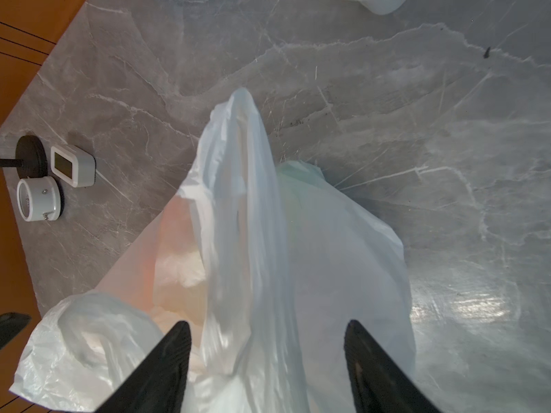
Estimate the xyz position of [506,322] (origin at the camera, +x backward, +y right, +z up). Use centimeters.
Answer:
(-18.9, 17.9, -8.4)

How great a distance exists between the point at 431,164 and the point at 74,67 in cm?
56.6

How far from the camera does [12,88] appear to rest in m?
0.50

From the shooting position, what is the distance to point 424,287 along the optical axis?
0.21 metres

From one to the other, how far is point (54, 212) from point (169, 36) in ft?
1.35

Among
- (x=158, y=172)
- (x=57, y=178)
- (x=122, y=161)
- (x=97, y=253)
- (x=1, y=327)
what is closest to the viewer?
(x=1, y=327)

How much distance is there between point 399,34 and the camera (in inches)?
7.61

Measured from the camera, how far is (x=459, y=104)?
0.602 feet

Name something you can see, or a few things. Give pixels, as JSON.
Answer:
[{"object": "handle", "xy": [241, 179]}]

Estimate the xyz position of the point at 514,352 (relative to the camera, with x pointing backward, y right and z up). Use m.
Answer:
(-0.190, 0.185, -0.106)

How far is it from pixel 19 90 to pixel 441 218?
83.8cm

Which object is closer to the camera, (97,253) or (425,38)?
(425,38)

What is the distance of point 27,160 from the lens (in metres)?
0.47

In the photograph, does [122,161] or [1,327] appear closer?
[1,327]

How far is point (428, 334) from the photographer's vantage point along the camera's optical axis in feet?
0.70

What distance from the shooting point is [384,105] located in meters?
0.20

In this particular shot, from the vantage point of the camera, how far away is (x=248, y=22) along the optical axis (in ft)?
0.81

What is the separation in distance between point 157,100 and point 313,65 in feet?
0.74
